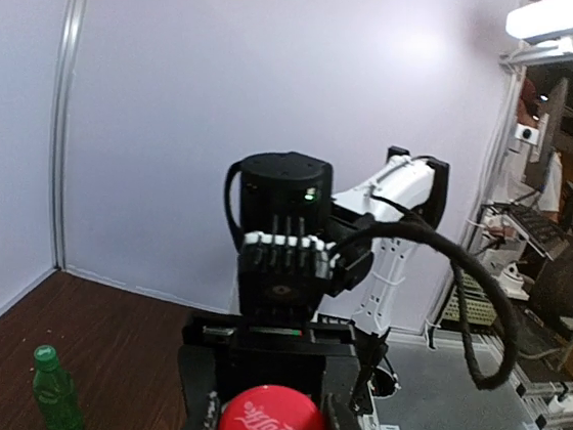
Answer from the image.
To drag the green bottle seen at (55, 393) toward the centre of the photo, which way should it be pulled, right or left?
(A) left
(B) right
(B) right

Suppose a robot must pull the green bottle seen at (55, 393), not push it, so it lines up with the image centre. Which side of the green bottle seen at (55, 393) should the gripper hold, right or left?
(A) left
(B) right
(B) right

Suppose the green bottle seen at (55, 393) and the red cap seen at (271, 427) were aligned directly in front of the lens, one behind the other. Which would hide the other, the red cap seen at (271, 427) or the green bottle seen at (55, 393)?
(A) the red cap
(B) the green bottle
(A) the red cap

